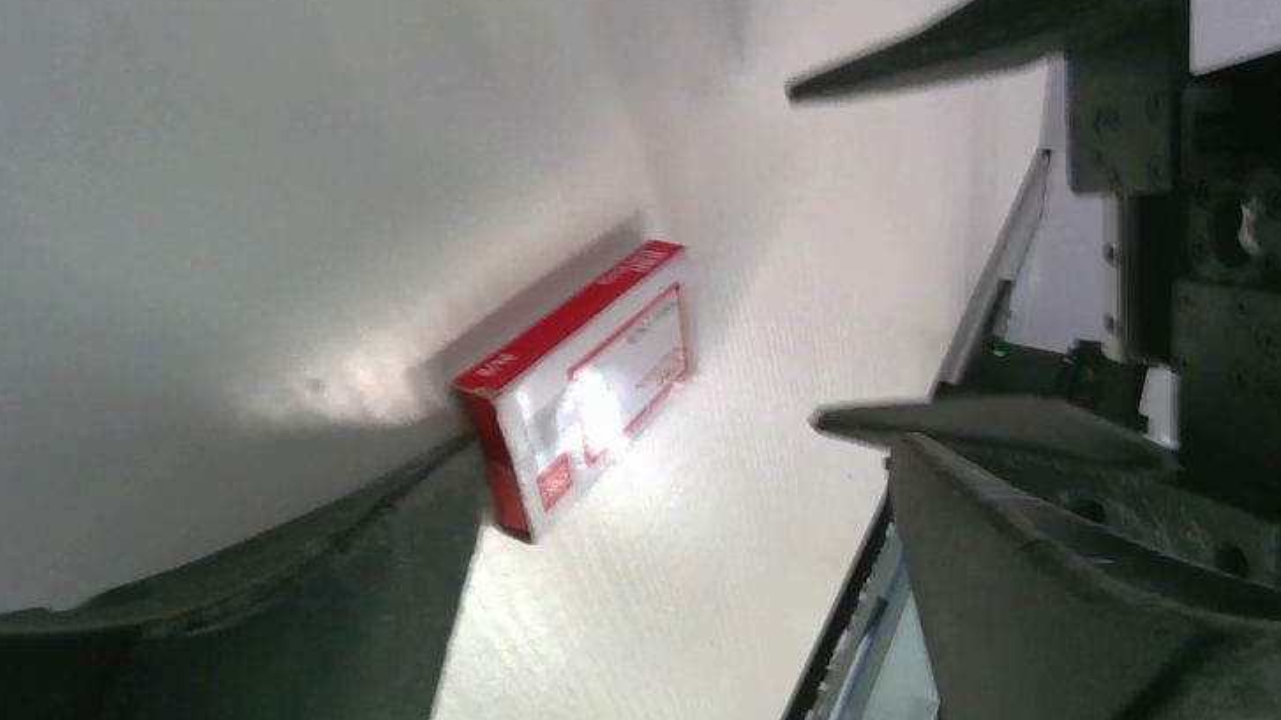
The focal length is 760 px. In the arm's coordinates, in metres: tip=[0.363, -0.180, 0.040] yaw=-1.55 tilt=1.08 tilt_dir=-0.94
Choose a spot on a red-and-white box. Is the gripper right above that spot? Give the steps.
Red-and-white box: at (567, 390)
Where the gripper would land: (584, 421)
Offset right in the image ≈ -0.006 m
Offset up in the image ≈ 0.009 m
Image right, in the arm's axes = (cos(yaw), sin(yaw)) = (cos(-1.55), sin(-1.55)) = (0.021, -1.000)
Image up, in the arm's axes = (-sin(yaw), cos(yaw)) = (1.000, 0.021)
Move = offset right × image right + offset up × image up = -0.006 × (0.021, -1.000) + 0.009 × (1.000, 0.021) = (0.009, 0.006) m
Goal = tip + move = (0.363, -0.180) + (0.009, 0.006) = (0.372, -0.174) m
Length of the move = √(0.009² + 0.006²) = 0.011 m
Lined up (within 0.02 m)? 0.011 < 0.02, so yes
